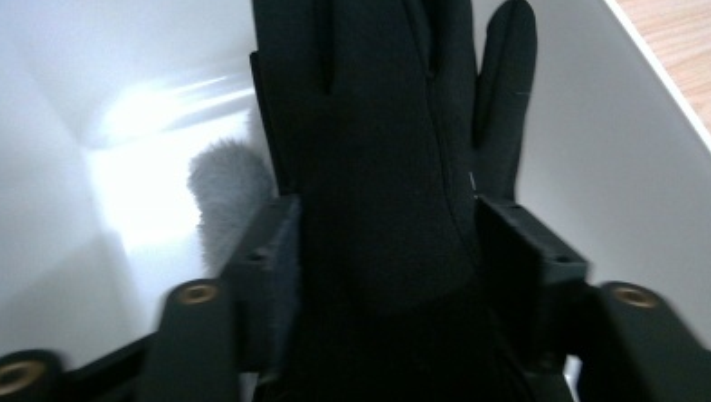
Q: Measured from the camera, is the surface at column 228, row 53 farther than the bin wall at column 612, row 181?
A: Yes
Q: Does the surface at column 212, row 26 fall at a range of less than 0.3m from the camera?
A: Yes
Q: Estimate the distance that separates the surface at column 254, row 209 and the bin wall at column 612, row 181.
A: About 154mm
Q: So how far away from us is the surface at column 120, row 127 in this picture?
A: About 188mm
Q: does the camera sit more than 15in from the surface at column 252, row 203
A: No
